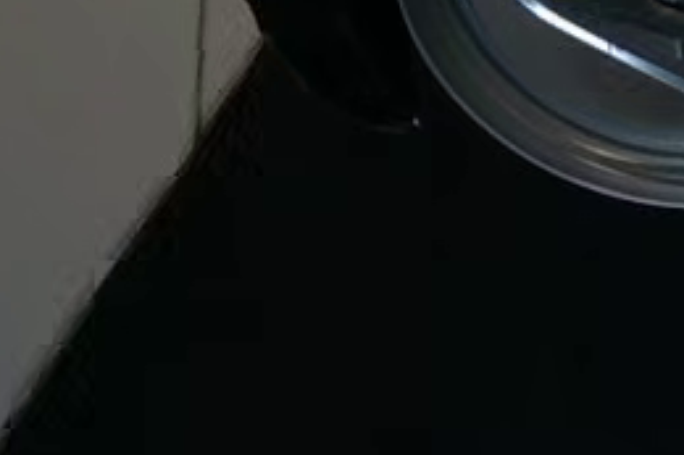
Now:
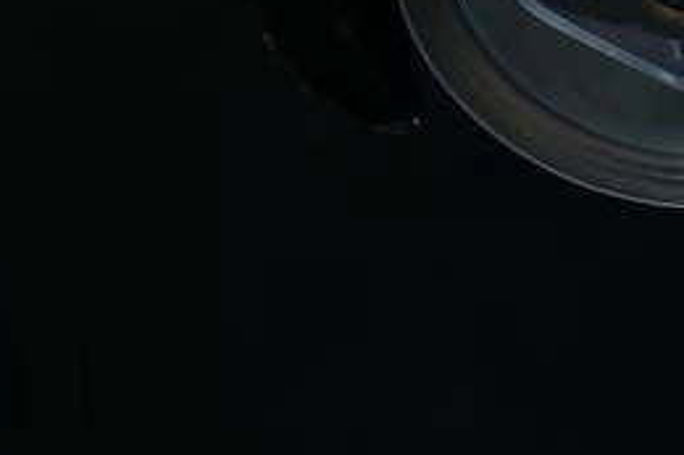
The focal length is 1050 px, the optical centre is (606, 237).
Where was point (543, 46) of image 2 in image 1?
moved
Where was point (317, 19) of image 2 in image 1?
on the gripper
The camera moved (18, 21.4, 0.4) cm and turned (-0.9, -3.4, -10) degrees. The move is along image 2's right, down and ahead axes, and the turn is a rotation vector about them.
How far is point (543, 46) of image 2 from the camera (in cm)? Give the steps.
Match in image 1: it moved, so can't triangulate
Depth ≈ 8.7 cm
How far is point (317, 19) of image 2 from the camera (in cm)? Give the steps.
Match in image 1: it moves with the camera, so can't triangulate
Depth ≈ 7.9 cm
